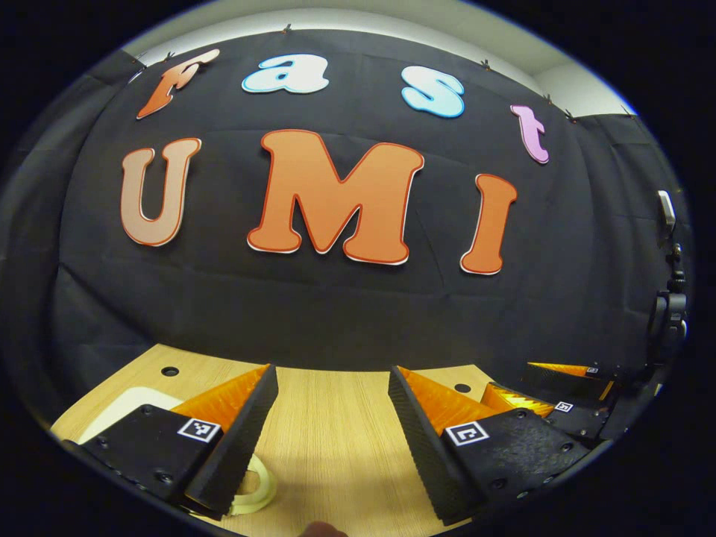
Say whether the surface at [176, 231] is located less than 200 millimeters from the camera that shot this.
no

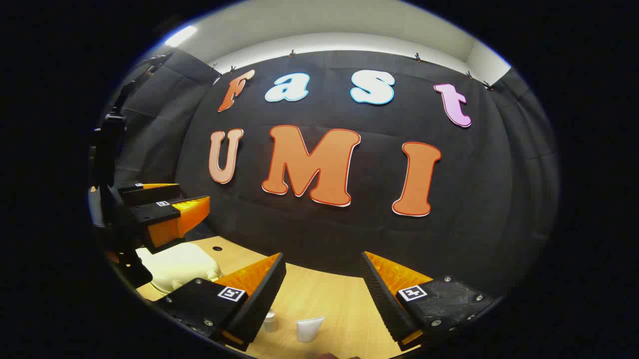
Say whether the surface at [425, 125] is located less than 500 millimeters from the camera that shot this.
yes

